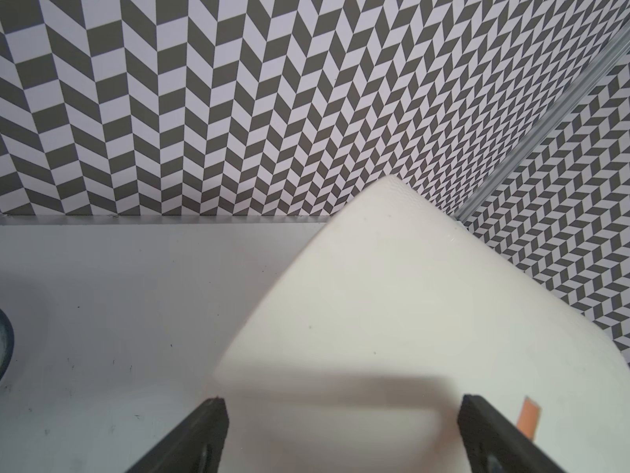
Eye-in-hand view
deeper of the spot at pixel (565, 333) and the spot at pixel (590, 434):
The spot at pixel (565, 333).
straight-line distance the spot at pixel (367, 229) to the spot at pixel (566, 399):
4.2 inches.
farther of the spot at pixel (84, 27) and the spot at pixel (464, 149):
The spot at pixel (464, 149).
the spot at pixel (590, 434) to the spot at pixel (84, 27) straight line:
16.4 inches.
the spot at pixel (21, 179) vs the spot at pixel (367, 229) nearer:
The spot at pixel (367, 229).
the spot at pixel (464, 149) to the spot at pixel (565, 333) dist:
23.0 inches.
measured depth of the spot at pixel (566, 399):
4.0 inches.
